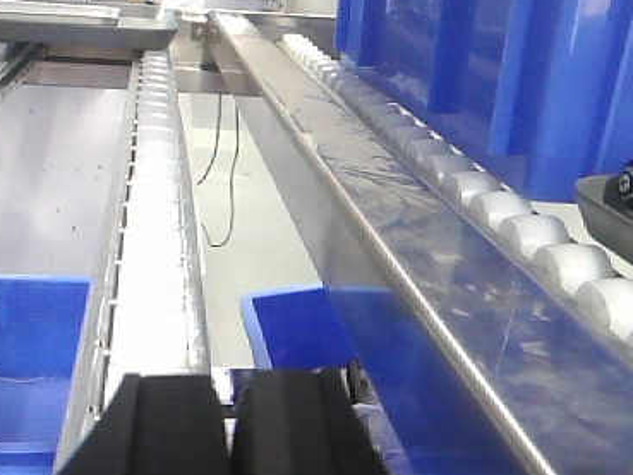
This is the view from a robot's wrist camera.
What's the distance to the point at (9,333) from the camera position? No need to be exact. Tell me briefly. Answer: 48in.
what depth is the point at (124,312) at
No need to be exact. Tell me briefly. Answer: Around 11in.
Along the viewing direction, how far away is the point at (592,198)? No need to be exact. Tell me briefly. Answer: 15in.
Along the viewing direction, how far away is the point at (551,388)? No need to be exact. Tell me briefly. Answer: 8in.
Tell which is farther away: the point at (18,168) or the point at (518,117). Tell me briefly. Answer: The point at (18,168).
